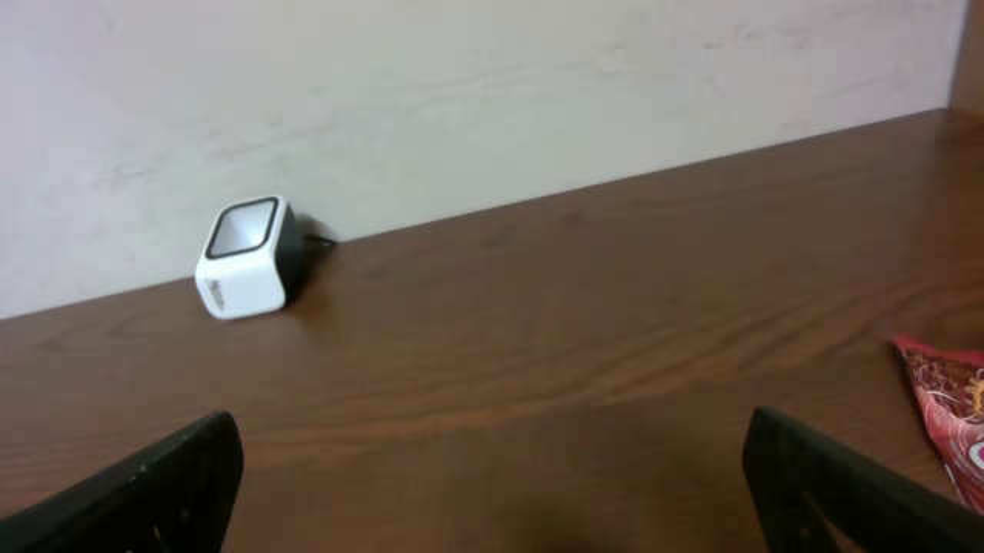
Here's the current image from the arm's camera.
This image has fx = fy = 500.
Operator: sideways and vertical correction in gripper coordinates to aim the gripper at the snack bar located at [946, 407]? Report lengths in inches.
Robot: Right by 9.3 inches, then down by 3.9 inches
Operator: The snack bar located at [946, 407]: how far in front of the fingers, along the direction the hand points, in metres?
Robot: About 0.135 metres
